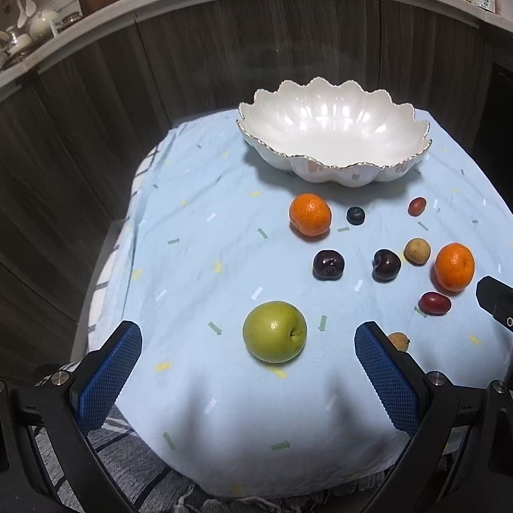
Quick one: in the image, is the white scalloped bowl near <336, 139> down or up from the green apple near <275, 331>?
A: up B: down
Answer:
A
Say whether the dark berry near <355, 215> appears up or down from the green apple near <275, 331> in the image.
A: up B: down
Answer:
A
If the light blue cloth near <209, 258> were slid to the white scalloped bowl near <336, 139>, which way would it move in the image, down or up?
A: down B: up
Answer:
B
